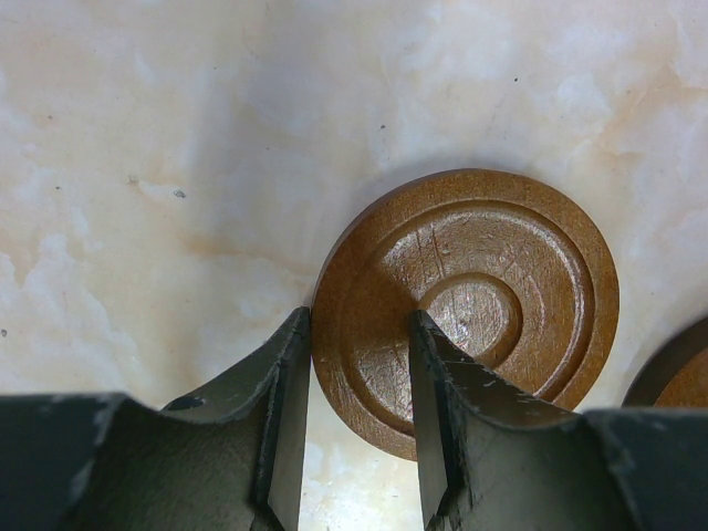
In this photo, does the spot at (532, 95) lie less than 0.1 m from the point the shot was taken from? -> no
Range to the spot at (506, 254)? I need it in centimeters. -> 14.6
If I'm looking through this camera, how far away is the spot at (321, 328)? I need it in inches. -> 5.9
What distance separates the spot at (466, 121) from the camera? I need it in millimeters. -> 139
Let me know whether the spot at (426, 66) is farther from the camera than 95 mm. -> yes
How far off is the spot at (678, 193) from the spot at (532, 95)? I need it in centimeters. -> 6.7
